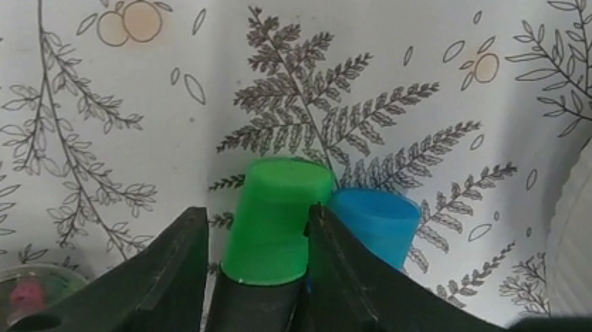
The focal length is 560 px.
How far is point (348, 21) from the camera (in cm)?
14.1
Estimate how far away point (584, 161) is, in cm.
14.0
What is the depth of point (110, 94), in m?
0.146
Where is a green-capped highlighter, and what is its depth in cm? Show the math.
Pixel: (263, 268)
Endpoints: (213, 293), (288, 318)
Size in pixels = √((288 − 213)² + (318 − 293)²) = 79 px
True size ≈ 2.3 cm
Distance from the camera = focal length × true size / size in pixels = 560 × 2.3 / 79 = 16.3 cm
